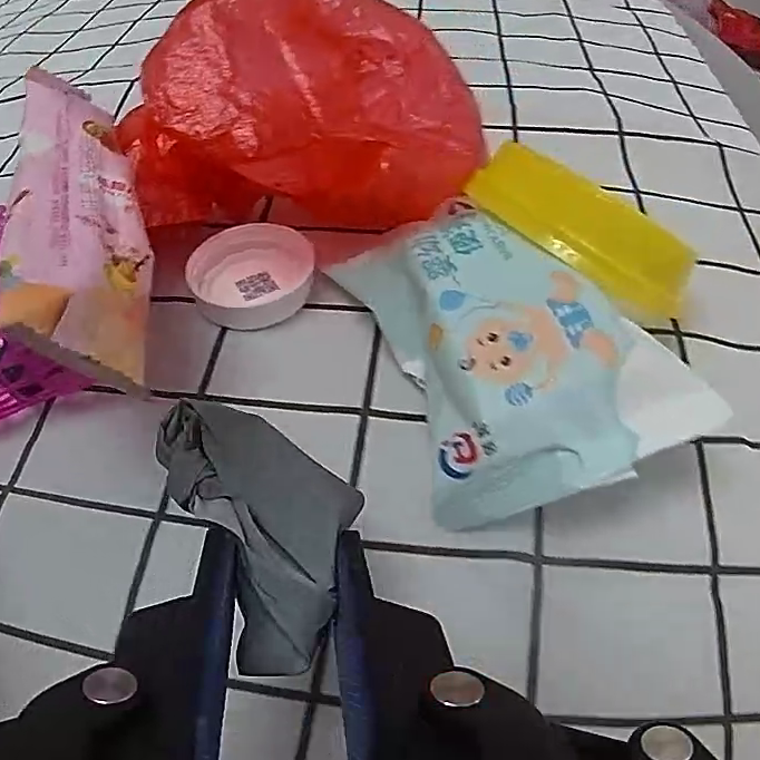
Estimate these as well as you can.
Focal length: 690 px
Q1. With the photo rotated by two full turns, is the pink snack packet at 81,231 to the right or left of the blue wipes pack?
A1. Left

Q2. If the crumpled grey wrapper is tapped gently on its left side as the camera sees it, so it shifts a bit, are the blue wipes pack and the crumpled grey wrapper closer together or further apart afterwards?
A2. Closer together

Q3. If the crumpled grey wrapper were nudged slightly to the right in the image, would the gap between it and the pink snack packet at 81,231 in the photo shrink?
A3. No

Q4. If you covered the half of the photo that doesn't show the yellow lid, which half would stay visible, left or right?
A4. Right

Q5. In the camera view, does sliding the yellow lid away from the pink bottle cap at 251,278 mean moving it left or right?
A5. Right

